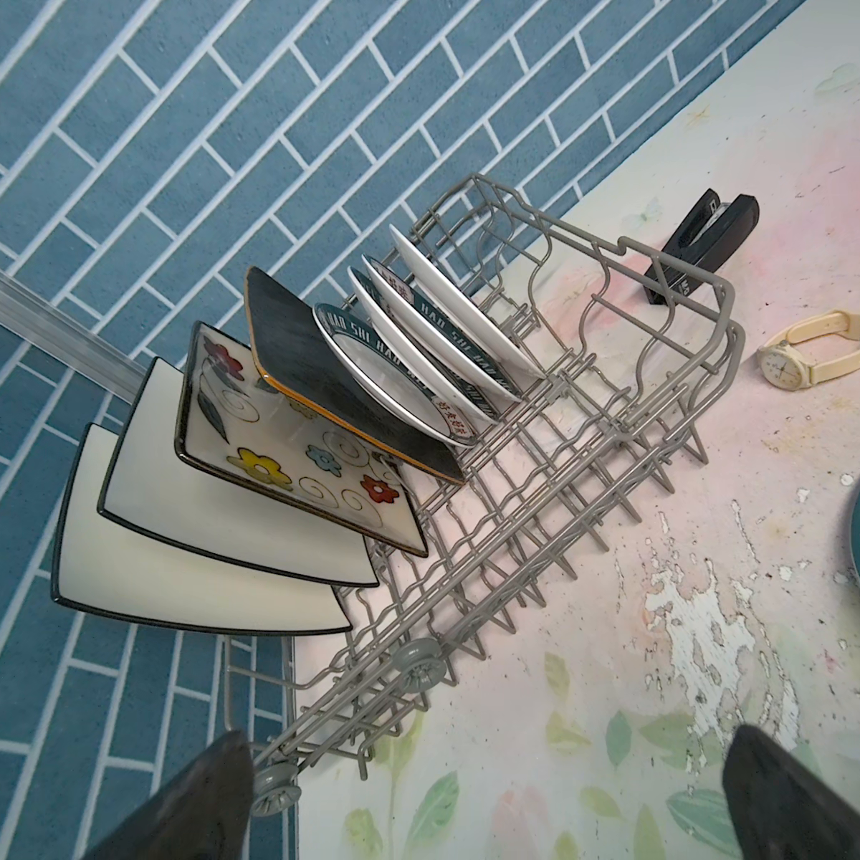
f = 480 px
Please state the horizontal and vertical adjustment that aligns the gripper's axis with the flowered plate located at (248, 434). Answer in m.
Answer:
To line the gripper up with the flowered plate located at (248, 434) in its own frame, it should move 0.177 meters to the left and 0.056 meters down.
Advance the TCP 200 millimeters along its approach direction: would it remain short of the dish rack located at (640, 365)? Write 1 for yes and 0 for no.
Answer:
1
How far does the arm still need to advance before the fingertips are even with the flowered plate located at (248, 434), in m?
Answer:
Estimated 0.262 meters.
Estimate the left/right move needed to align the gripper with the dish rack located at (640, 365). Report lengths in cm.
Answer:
Looks like 12.4 centimeters to the right.
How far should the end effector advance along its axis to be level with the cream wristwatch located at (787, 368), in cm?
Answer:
Roughly 24.4 centimeters ahead of the tips.
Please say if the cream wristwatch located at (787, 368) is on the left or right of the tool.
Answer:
Right, that's it.
